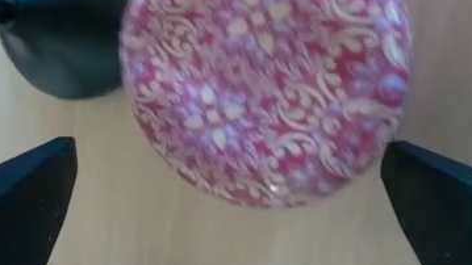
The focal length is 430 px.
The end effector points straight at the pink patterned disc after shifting 0.005 m to the right and 0.036 m up.
